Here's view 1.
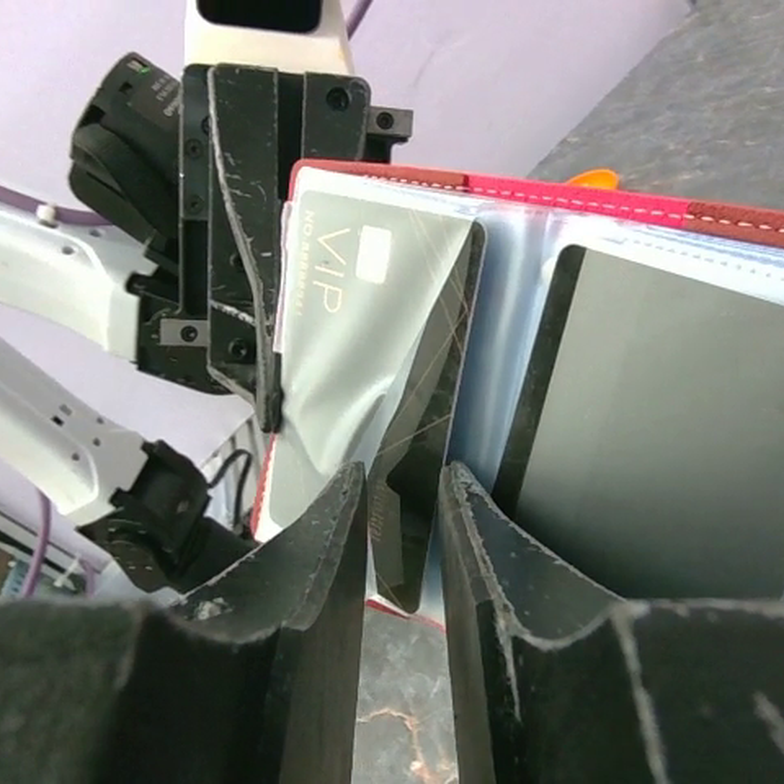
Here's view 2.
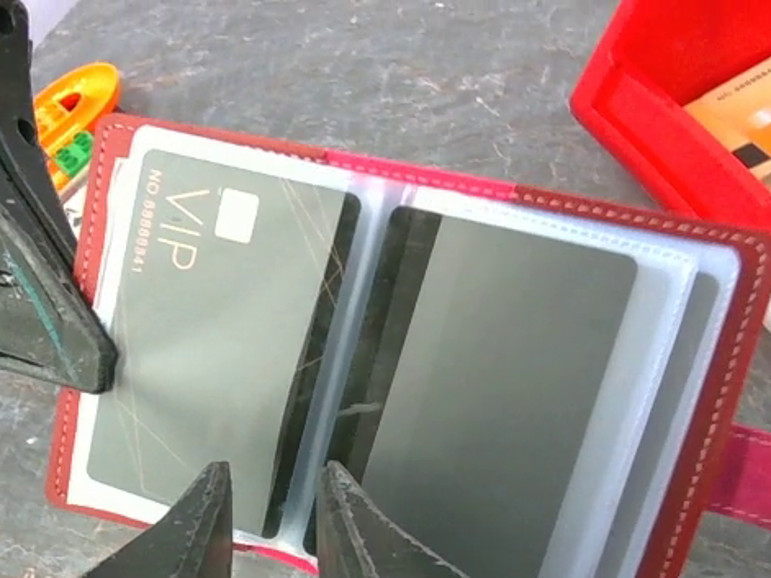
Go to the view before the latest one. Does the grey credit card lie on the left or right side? right
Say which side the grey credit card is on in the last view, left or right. left
